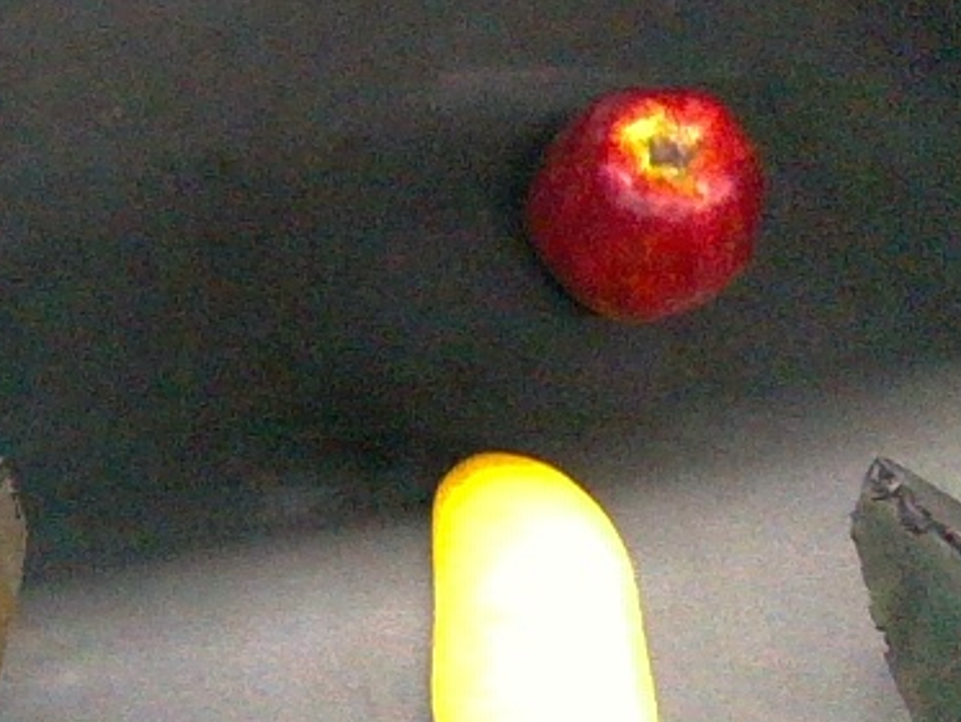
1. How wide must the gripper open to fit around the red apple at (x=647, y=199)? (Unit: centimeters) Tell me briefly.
7.5 centimetres
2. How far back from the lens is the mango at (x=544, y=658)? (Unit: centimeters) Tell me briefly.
Roughly 27.5 centimetres.
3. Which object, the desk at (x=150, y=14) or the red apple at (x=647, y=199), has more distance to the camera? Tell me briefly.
Farther: the desk
